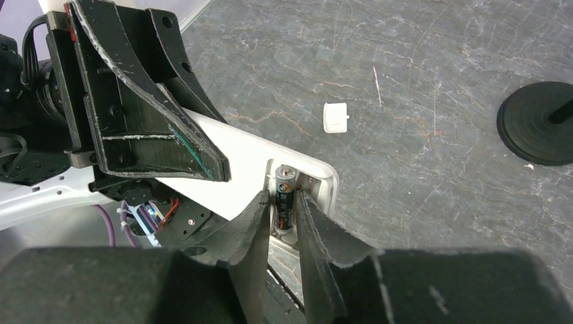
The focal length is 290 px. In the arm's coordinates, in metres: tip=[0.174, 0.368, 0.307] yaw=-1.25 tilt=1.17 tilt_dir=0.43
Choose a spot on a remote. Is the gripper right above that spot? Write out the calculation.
Remote: pixel (251, 152)
Spot straight below the gripper: (282, 196)
Error right in the image: about -0.014 m
Error up in the image: about 0.021 m
Image right, in the arm's axes = (cos(yaw), sin(yaw)) = (cos(-1.25), sin(-1.25)) = (0.315, -0.949)
Image up, in the arm's axes = (-sin(yaw), cos(yaw)) = (0.949, 0.315)
Move = error right * image right + error up * image up = -0.014 * (0.315, -0.949) + 0.021 * (0.949, 0.315) = (0.016, 0.020) m
Goal = tip + move = (0.174, 0.368) + (0.016, 0.020) = (0.190, 0.388) m
Length of the move = sqrt(0.016^2 + 0.020^2) = 0.026 m
Lined up (within 0.02 m)? 0.026 >= 0.02, so no
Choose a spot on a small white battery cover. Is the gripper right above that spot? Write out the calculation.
Small white battery cover: pixel (335, 118)
Spot straight below the gripper: (282, 196)
Error right in the image: about 0.010 m
Error up in the image: about 0.169 m
Image right, in the arm's axes = (cos(yaw), sin(yaw)) = (cos(-1.25), sin(-1.25)) = (0.315, -0.949)
Image up, in the arm's axes = (-sin(yaw), cos(yaw)) = (0.949, 0.315)
Move = error right * image right + error up * image up = 0.010 * (0.315, -0.949) + 0.169 * (0.949, 0.315) = (0.164, 0.044) m
Goal = tip + move = (0.174, 0.368) + (0.164, 0.044) = (0.338, 0.412) m
Length of the move = sqrt(0.164^2 + 0.044^2) = 0.170 m
Lined up (within 0.02 m)? 0.170 >= 0.02, so no
